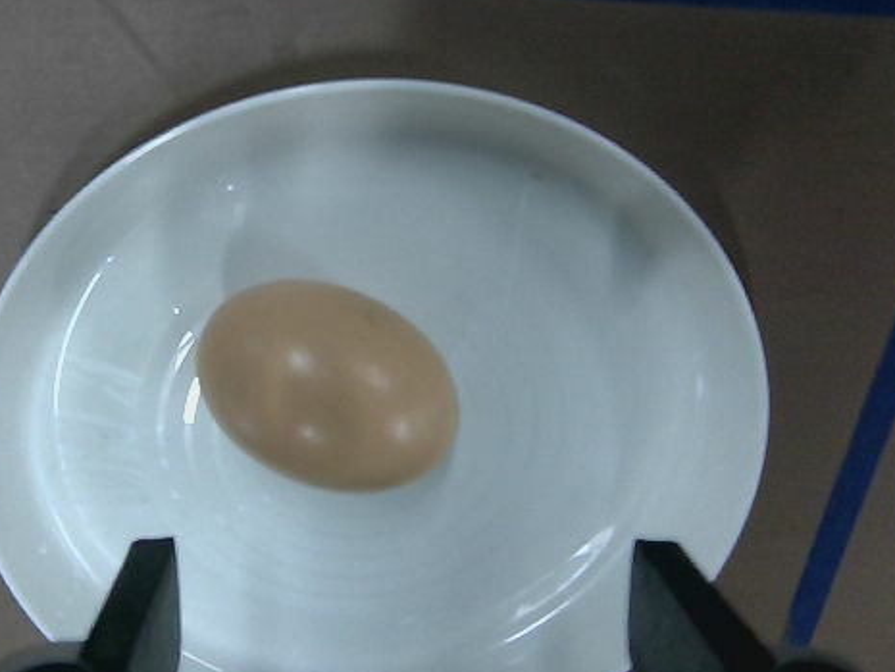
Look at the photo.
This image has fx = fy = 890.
Q: How far does the camera sit from the egg? In cm, please. Number only.
A: 21.2
Q: For a 4 centimeters opening, is the egg narrow enough?
A: no
